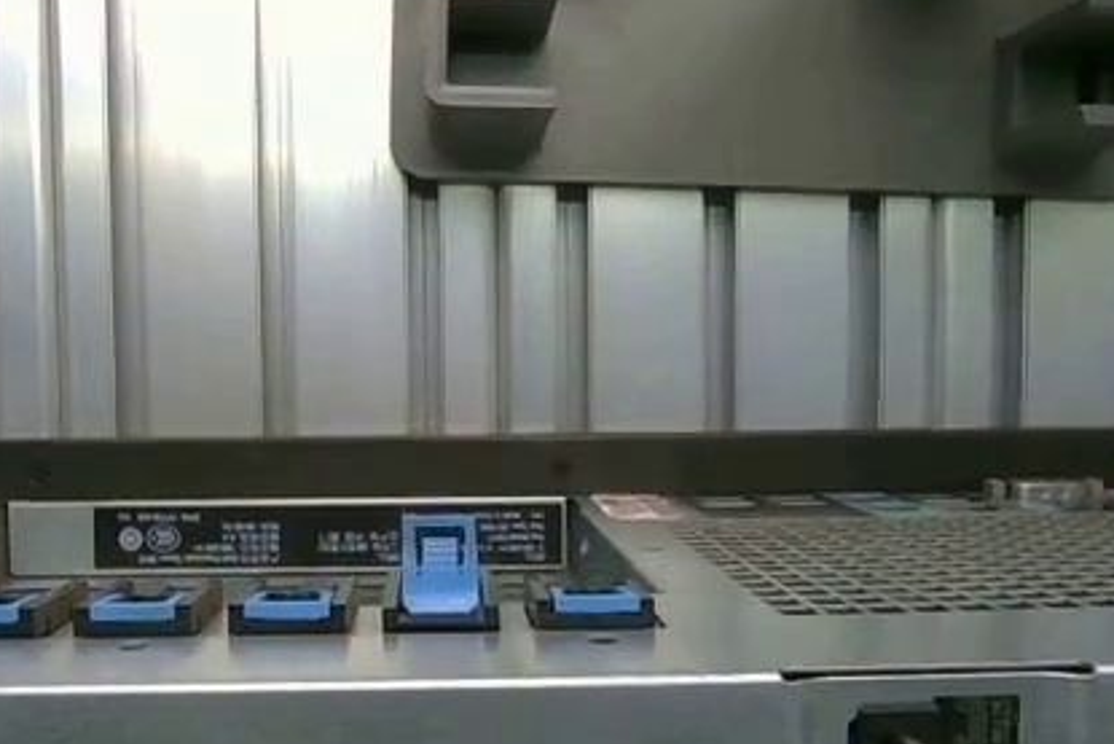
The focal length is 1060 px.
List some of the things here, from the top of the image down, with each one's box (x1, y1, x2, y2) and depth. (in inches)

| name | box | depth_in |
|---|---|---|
| blue latch | [548, 583, 644, 618] | 5.6 |
| blue latch | [242, 588, 336, 623] | 5.5 |
| blue latch | [89, 591, 191, 626] | 5.5 |

